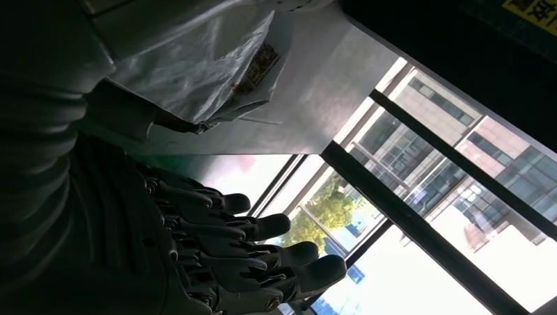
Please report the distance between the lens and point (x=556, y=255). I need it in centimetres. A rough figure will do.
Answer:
216 cm
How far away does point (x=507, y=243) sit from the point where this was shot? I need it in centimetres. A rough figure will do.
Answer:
230 cm
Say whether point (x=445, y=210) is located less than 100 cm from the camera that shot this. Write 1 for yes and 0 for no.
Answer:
0
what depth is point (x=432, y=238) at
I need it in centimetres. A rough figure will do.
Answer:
250 cm
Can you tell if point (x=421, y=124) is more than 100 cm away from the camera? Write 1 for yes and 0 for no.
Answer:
1
